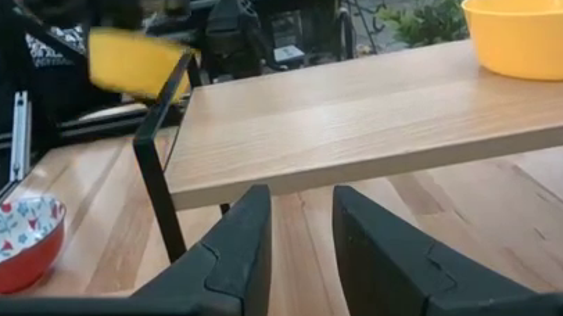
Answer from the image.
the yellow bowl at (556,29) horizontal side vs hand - right
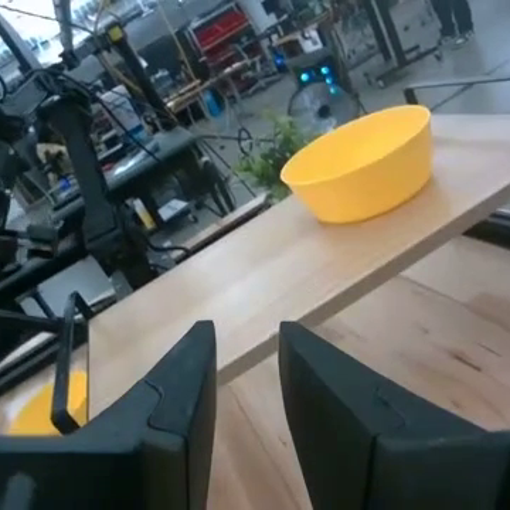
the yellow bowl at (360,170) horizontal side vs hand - right
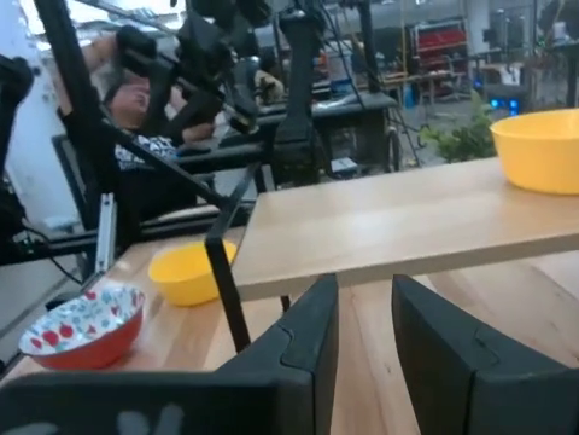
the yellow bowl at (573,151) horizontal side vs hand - right
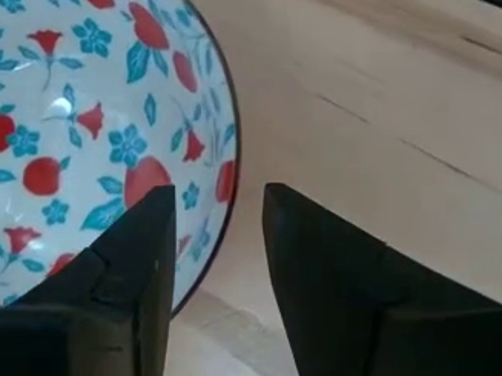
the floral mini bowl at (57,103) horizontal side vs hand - left
